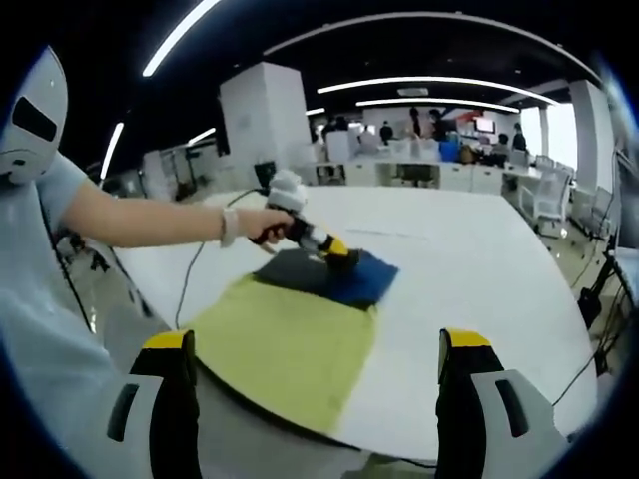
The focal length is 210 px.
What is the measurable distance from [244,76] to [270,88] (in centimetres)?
58.1

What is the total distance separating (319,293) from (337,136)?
8.162 ft

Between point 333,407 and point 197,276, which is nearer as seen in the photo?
point 333,407

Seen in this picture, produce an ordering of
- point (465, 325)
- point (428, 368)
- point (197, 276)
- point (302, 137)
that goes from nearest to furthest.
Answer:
point (428, 368) < point (465, 325) < point (197, 276) < point (302, 137)

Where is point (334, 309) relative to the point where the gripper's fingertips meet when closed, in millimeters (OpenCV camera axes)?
(26, 79, 264)

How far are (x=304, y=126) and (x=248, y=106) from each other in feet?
3.399

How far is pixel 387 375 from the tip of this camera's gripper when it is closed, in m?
0.204

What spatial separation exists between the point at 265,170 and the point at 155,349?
2951mm

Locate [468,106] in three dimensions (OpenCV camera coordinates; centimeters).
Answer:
(431.7, -377.5, 387.7)

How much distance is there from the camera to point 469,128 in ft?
13.533

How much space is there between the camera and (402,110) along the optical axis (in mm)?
5089

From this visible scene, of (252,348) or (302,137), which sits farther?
(302,137)

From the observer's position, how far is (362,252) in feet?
1.825

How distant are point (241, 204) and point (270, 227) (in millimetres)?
1060

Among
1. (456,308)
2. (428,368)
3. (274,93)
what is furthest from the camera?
(274,93)

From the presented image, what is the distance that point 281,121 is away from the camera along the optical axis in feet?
9.288

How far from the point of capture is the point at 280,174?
0.367m

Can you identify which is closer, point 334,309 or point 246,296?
point 334,309

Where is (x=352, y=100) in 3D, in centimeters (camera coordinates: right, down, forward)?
(114.3, -427.8, 539.3)

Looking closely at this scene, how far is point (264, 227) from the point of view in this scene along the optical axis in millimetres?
356

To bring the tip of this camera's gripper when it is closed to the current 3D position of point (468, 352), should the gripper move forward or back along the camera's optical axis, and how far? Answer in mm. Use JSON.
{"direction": "back", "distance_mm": 60}

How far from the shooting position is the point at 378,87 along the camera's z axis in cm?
470.1

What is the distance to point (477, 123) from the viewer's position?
3213mm

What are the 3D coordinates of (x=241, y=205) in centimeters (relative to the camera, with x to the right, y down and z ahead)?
(-47.3, -22.3, 127.9)

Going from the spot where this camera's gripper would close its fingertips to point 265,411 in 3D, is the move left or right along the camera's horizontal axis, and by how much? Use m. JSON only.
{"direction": "left", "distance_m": 0.083}

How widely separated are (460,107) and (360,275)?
6589 mm

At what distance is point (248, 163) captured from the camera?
10.450 feet
